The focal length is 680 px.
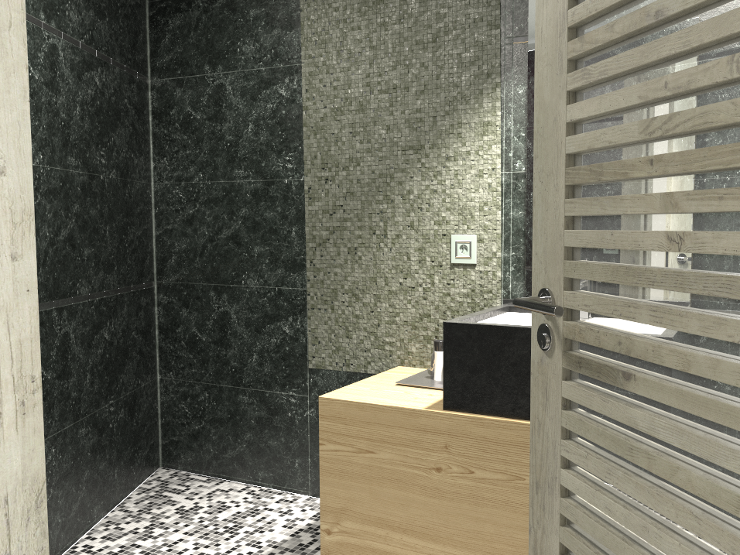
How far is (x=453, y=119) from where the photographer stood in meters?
3.00

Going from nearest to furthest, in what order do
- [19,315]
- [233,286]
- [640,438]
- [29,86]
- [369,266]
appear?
[19,315]
[640,438]
[29,86]
[369,266]
[233,286]

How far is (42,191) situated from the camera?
2.92 metres

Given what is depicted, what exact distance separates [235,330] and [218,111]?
1161mm

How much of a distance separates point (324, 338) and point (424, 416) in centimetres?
110

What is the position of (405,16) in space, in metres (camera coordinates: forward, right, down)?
(3.09, 0.16, -1.19)

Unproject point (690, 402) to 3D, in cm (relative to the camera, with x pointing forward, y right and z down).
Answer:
(105, 52, 21)

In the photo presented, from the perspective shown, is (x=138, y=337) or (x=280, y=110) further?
(x=138, y=337)

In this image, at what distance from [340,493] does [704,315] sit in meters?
1.94

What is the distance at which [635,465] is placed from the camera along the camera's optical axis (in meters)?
1.22

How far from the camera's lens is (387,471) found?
2.55 m

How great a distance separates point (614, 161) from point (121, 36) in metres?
3.08

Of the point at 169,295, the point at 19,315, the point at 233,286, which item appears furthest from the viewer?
the point at 169,295

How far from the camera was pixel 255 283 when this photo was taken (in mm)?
3654

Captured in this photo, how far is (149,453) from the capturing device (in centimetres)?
396

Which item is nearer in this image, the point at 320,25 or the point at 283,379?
the point at 320,25

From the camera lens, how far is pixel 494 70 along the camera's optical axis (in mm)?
2885

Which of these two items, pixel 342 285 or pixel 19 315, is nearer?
pixel 19 315

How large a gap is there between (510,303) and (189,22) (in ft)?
7.58

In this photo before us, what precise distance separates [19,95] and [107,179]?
2.78 m

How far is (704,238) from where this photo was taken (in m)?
1.01

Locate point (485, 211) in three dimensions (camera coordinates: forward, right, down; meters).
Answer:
(2.95, 0.51, -0.29)

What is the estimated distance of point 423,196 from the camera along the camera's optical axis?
3105 millimetres
